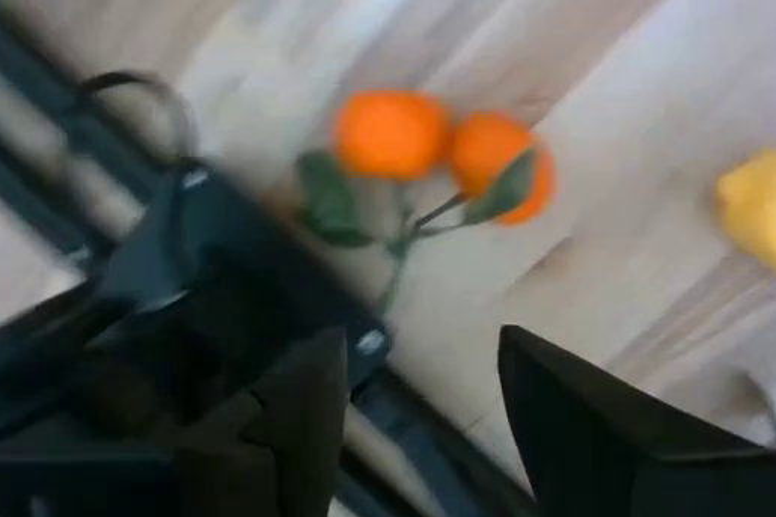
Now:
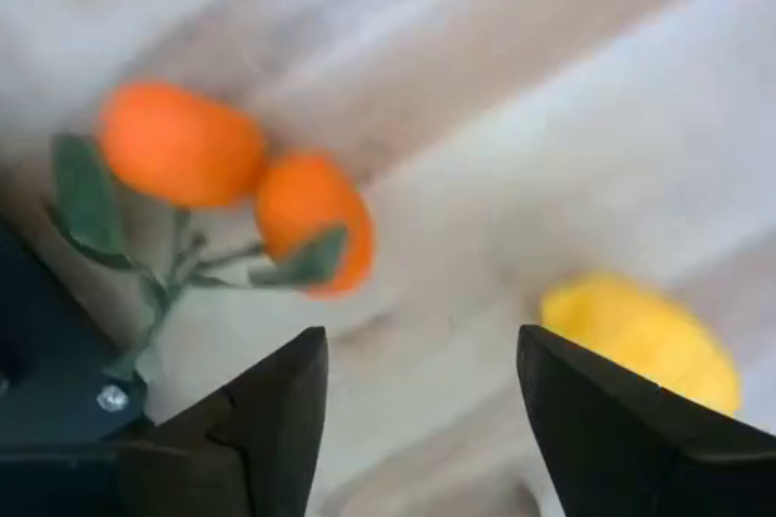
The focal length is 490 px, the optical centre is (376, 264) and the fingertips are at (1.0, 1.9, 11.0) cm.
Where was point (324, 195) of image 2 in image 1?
[503, 139]
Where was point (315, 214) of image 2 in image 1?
[499, 156]
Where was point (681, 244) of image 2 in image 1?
out of view
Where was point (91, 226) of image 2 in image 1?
[335, 216]
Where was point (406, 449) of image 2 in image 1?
[615, 357]
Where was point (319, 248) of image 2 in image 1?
[509, 177]
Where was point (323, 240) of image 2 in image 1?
[511, 169]
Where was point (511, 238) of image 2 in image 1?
[670, 140]
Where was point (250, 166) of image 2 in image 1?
[441, 135]
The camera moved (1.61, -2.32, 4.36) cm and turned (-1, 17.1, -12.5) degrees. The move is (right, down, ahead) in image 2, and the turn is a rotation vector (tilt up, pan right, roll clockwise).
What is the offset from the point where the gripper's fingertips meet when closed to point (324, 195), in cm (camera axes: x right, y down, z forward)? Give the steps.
In image 1: (503, 139)
Lens distortion: small
Corrected for the turn = (503, 139) rotated by (1, -17.1, 12.5) degrees = (379, 149)
Disparity in x = 379 - 324 = 55 px
Pixels from centre = 379 - 376 = 3 px
Depth = (focal length * move right - pixels from centre * move ahead) / disparity = (490 * 1.61 - 3 * 4.36) / 55 = (788.9 - 13.08) / 55 = 775.82 / 55 = 14.1 cm
Right of the camera = (x - centre x) * depth / focal length = (324 - 376) * 14.1 / 490 = -1.5 cm
Down from the camera = (y - centre y) * depth / focal length = (195 - 264) * 14.1 / 490 = -2.0 cm
Offset = (right, down, depth) - fingertips = (-1.5, -2.0, 14.1) - (1.0, 1.9, 11.0) = (-2.5, -3.9, 3.1) cm
Between the fingers? no
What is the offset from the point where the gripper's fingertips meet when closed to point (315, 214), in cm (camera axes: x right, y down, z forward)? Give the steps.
In image 1: (499, 156)
Lens distortion: small
Corrected for the turn = (499, 156) rotated by (1, -17.1, 12.5) degrees = (372, 164)
Disparity in x = 372 - 315 = 57 px
Pixels from centre = 372 - 376 = -4 px
Depth = (focal length * move right - pixels from centre * move ahead) / disparity = (490 * 1.61 - (-4) * 4.36) / 57 = (788.9 - (-17.44)) / 57 = 806.34 / 57 = 14.1 cm
Right of the camera = (x - centre x) * depth / focal length = (315 - 376) * 14.1 / 490 = -1.8 cm
Down from the camera = (y - centre y) * depth / focal length = (214 - 264) * 14.1 / 490 = -1.4 cm
Offset = (right, down, depth) - fingertips = (-1.8, -1.4, 14.1) - (1.0, 1.9, 11.0) = (-2.8, -3.3, 3.1) cm
Between the fingers? no
